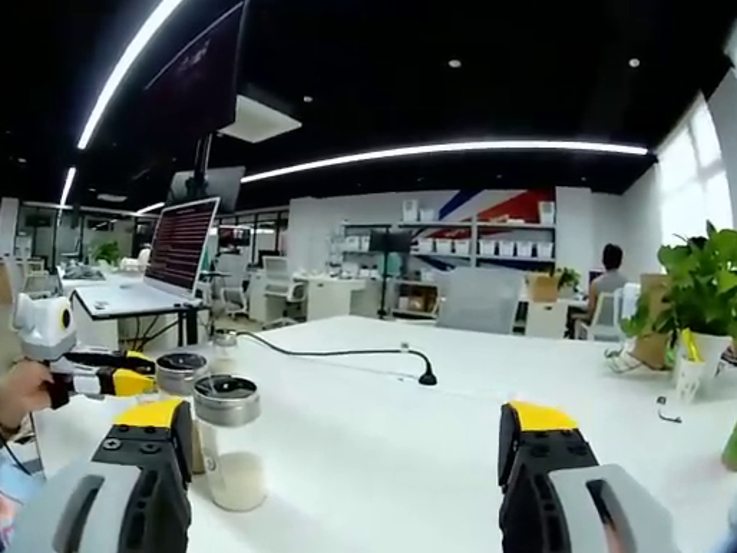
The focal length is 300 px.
Question: Who's closer to the camera, the spot at x=310, y=366 or the spot at x=283, y=515?
Answer: spot at x=283, y=515

Question: which one closer to camera, the spot at x=334, y=201 or the spot at x=383, y=523?
Answer: spot at x=383, y=523

Question: What depth would a depth sensor at the camera report for the spot at x=317, y=526? Use inches. Number only.
Answer: 7.5

Question: How far is the spot at x=238, y=421 from me, looking through this camera? Use inches. Number only.
Answer: 7.5

Question: What's the z-distance of the spot at x=429, y=247 from the camera? Use inches. Number only.
Answer: 212.5

Question: Could you tell me how far apart the spot at x=238, y=421 and the spot at x=334, y=201 really are? Use inches. Number only.
Answer: 226.5

